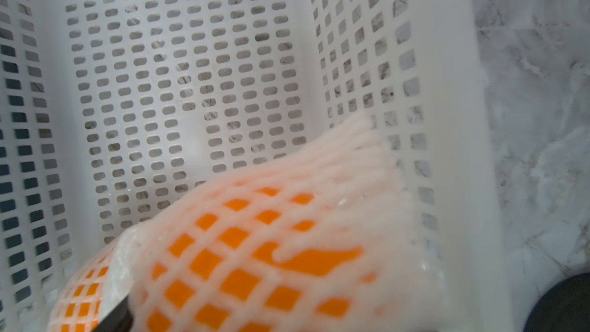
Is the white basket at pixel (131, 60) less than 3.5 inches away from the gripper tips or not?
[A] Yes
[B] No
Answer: B
